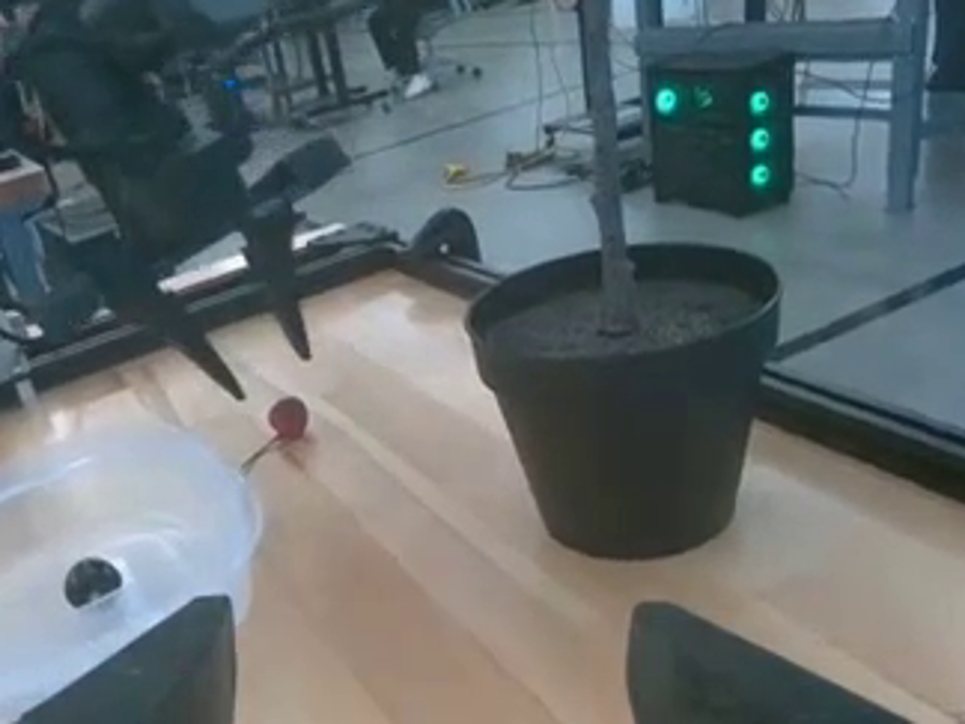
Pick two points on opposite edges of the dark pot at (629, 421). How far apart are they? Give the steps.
True span: about 9.4 cm
Opposite edges: (498, 402), (755, 402)
Apparent span = 755 - 498 = 257 px
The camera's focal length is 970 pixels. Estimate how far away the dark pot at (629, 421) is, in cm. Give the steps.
Depth = focal length * true span / apparent span = 970 * 9.4 / 257 = 35.5 cm
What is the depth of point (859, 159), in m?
3.23
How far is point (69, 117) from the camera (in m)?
0.46
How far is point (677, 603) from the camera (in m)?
0.36
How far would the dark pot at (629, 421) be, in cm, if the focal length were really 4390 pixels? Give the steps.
Depth = focal length * true span / apparent span = 4390 * 9.4 / 257 = 160.6 cm
